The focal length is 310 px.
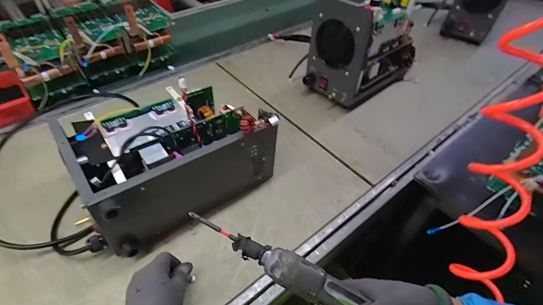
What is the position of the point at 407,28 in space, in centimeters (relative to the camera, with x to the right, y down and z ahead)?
(35.8, -32.6, 82.7)

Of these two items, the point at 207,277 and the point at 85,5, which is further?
the point at 85,5

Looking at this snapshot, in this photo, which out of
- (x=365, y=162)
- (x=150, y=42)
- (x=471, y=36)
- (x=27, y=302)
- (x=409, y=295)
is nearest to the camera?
(x=409, y=295)

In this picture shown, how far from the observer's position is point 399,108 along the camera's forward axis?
0.852 meters

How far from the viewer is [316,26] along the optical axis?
2.502 ft

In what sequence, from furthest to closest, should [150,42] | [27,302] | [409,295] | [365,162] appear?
[150,42]
[365,162]
[27,302]
[409,295]

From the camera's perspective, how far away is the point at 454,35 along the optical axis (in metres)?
1.093

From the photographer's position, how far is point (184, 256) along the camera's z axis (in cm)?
51.2

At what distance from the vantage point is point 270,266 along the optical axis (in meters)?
0.358

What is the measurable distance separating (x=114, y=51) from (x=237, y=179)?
18.85 inches

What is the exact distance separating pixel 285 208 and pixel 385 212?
1.803 feet

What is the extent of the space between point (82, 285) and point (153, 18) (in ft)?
2.259

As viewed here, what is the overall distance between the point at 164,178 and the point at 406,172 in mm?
510

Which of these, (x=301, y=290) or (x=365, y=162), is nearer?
(x=301, y=290)

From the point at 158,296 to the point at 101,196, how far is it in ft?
0.509

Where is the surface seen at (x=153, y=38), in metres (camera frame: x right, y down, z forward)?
(-0.317, -0.306, 0.834)

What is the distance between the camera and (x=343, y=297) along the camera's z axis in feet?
1.103

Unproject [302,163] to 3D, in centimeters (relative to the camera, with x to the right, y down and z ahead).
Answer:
(7.0, 2.6, 68.7)

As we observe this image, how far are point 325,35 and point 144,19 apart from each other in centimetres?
48.5

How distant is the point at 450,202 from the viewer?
635mm

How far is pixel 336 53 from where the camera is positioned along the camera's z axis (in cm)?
75.9

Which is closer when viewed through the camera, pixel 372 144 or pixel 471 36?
pixel 372 144

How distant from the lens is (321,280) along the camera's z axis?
349 mm
